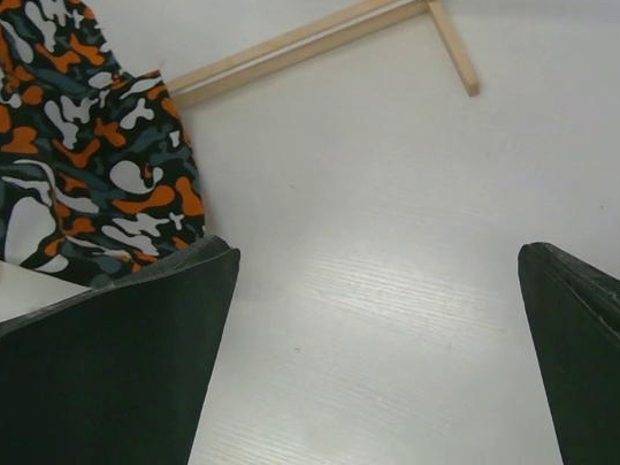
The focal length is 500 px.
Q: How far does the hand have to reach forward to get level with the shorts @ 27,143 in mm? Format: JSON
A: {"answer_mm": 194}
